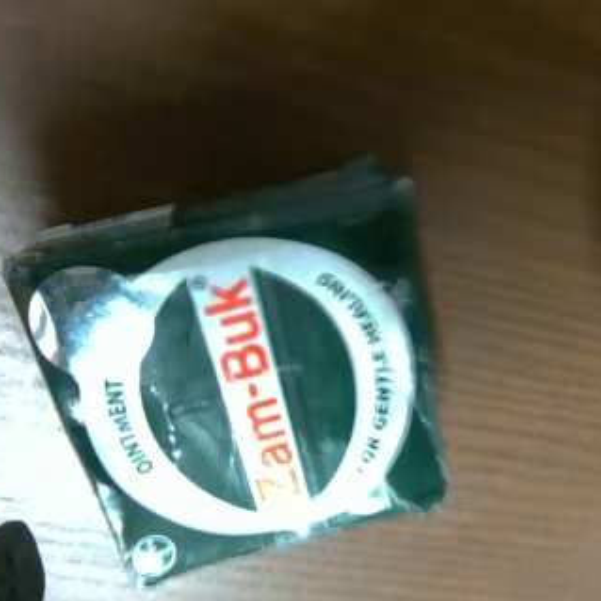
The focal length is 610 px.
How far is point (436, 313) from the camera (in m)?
0.13
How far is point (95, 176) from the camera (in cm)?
10.7
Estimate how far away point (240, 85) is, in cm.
10.6
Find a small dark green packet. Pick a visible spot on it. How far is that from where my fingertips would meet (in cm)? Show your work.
Where the fingertips would meet: at (330, 561), depth ≈ 9.5 cm
Small dark green packet: at (227, 317), depth ≈ 9.2 cm
Ahead = object depth - fingertip depth = 9.2 - 9.5 = -0.3 cm
Right of the fingertips ≈ -1.5 cm
Down from the fingertips ≈ -3.8 cm
Straight-line distance = √(ahead² + right² + down²) = √((-0.3)² + (-1.5)² + (-3.8)²) = 4.1 cm
